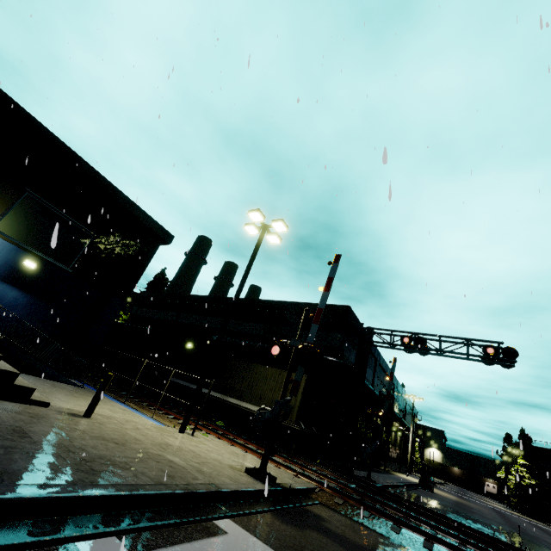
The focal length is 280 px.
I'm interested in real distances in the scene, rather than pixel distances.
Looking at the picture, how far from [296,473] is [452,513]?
15.0 m

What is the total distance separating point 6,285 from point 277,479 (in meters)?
15.6

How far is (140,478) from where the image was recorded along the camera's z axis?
15.5 feet

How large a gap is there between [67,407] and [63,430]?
334 centimetres

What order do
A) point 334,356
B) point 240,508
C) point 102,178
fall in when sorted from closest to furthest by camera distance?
point 240,508, point 102,178, point 334,356

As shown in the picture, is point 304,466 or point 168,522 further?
point 304,466

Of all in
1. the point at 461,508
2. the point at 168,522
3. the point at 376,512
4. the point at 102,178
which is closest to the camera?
the point at 168,522

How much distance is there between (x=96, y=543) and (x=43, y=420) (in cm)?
406

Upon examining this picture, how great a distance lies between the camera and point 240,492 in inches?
234

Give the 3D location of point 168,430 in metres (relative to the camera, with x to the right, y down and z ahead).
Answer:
(-3.79, 5.49, 9.73)

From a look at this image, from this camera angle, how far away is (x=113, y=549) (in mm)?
3168

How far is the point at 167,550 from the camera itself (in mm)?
3504

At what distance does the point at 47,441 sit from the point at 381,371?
3280 centimetres

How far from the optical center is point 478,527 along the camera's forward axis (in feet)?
50.1

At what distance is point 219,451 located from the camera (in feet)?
30.6

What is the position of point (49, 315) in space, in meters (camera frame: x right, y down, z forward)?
(-12.42, 2.20, 15.14)

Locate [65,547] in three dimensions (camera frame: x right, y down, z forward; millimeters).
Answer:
(-2240, 2900, 2932)

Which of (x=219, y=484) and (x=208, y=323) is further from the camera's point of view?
(x=208, y=323)

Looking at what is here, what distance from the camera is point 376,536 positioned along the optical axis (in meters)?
7.12

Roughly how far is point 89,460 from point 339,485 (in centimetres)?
966

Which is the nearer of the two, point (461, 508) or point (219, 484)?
point (219, 484)

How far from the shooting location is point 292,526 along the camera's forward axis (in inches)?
228

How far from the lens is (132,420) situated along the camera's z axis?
930 centimetres
